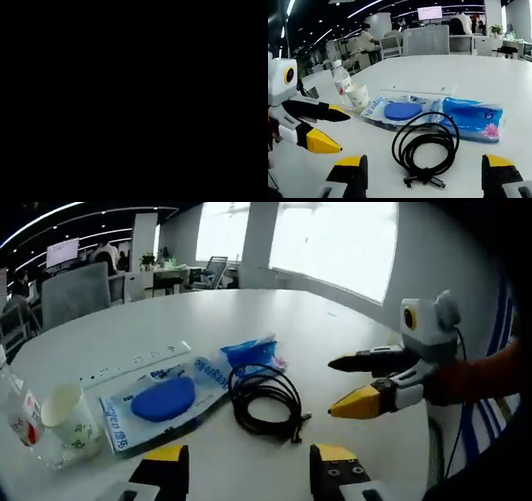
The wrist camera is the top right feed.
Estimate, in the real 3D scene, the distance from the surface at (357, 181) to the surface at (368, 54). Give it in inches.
Roughly 169.3 in
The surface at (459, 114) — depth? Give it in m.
Roughly 0.247 m
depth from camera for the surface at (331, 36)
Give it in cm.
Roughly 524.9 cm
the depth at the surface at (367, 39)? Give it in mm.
Roughly 3475 mm
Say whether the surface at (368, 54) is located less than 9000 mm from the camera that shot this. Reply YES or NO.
YES
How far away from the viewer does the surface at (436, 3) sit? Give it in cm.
Roughly 440.3 cm
